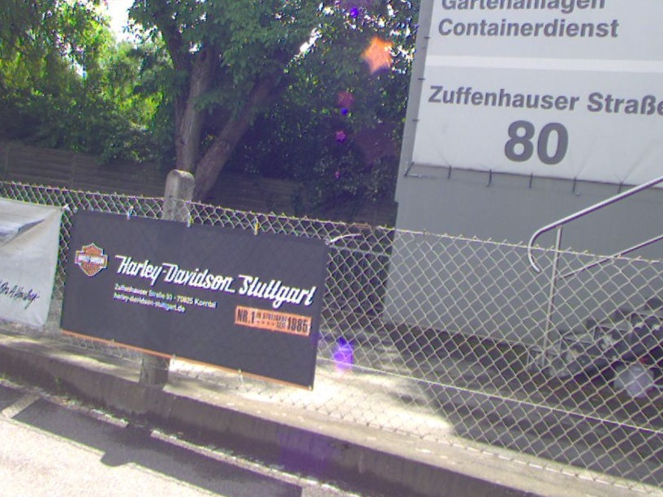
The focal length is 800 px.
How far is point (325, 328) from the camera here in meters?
4.39

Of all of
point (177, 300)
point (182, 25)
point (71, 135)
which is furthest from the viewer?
point (71, 135)

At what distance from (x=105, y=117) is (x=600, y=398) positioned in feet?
45.6

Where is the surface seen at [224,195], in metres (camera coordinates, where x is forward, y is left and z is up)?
(17.65, 2.38, 1.12)

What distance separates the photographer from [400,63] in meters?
14.1

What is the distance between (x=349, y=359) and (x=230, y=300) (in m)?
2.88

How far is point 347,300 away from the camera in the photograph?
168 inches

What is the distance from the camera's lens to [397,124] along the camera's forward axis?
17936mm

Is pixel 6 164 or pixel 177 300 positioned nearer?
pixel 177 300

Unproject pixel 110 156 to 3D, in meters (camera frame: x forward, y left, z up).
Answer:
(17.61, 4.88, 1.95)

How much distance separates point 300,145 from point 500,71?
30.3 ft

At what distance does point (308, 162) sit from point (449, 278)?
1053 centimetres

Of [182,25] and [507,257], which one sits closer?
[507,257]

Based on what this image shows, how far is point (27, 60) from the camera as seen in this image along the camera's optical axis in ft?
77.8

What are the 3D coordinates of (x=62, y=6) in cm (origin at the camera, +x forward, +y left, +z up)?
(2222, 756, 653)

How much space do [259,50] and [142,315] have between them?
1078 centimetres

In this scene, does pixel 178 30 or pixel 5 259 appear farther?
pixel 178 30

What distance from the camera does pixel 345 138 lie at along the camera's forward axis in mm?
17525

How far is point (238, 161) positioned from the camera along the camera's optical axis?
17.7m

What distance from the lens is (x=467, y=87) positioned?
31.2 ft

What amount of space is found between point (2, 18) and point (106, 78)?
2967 mm

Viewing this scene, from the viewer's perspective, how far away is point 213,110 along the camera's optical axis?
51.9 ft

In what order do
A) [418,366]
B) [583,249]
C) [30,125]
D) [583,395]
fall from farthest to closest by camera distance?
[30,125]
[583,249]
[418,366]
[583,395]
